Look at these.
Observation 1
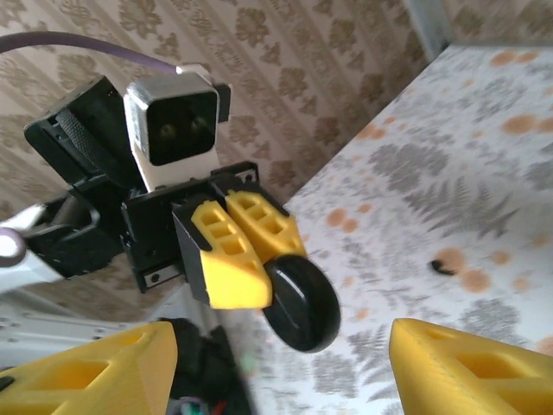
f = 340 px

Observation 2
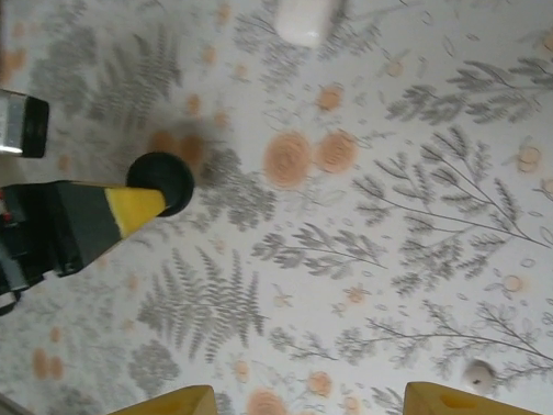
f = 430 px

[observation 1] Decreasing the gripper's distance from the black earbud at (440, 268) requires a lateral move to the right.
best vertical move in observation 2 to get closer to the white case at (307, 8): up
